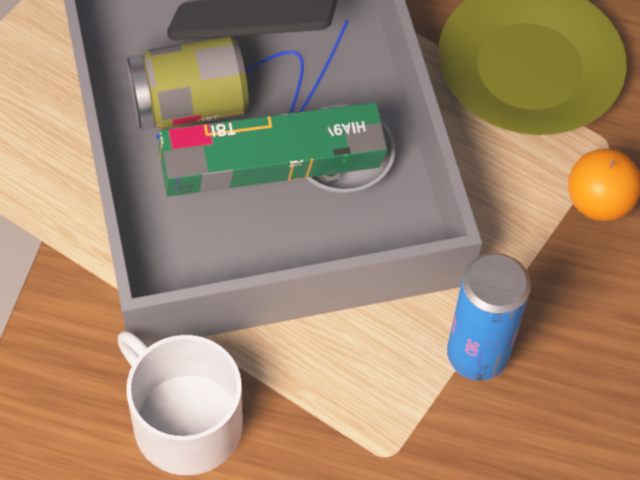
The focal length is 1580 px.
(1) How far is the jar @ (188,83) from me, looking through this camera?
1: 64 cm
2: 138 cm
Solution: 2
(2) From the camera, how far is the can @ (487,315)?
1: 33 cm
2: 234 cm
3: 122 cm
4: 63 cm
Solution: 3
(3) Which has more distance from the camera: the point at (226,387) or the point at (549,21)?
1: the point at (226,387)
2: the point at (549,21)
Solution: 2
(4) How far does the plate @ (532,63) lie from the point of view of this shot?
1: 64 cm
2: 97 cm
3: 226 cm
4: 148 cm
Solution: 4
